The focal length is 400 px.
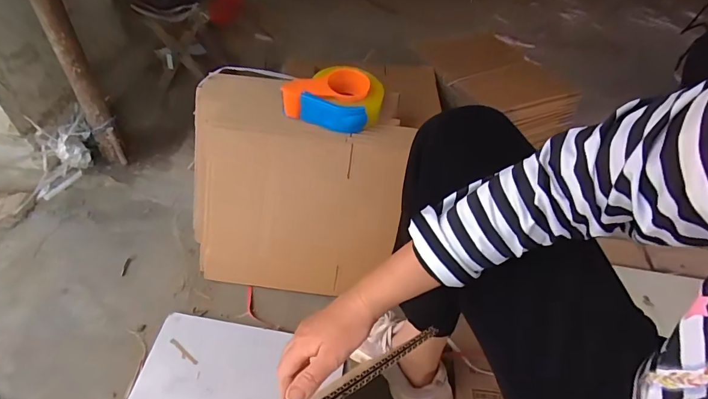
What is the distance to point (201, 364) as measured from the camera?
0.66m

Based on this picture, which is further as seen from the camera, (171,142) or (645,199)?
(171,142)

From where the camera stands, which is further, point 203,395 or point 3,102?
point 3,102

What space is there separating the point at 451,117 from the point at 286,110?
35.0 centimetres

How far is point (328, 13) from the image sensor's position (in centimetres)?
126.9

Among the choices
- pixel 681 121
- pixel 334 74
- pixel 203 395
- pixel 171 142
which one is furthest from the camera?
pixel 171 142

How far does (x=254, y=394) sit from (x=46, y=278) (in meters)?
0.46

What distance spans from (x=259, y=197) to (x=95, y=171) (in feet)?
1.51

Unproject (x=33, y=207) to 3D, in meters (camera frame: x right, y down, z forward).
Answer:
(-0.693, 0.017, 0.841)

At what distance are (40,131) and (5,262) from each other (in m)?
0.27

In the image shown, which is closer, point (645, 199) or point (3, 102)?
point (645, 199)

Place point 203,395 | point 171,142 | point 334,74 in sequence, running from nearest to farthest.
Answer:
point 203,395
point 334,74
point 171,142

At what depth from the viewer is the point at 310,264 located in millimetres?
775

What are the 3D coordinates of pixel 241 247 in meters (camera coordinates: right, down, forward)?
(-0.215, 0.091, 0.754)

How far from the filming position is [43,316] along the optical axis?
27.06 inches

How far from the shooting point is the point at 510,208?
350 mm

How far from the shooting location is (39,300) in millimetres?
706

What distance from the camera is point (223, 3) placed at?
4.555ft

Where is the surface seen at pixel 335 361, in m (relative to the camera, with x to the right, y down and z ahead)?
(-0.017, 0.153, 0.375)

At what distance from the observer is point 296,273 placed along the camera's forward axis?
77.5cm

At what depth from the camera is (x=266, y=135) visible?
71.0 centimetres

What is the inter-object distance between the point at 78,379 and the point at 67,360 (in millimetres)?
41

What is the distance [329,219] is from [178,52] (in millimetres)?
661
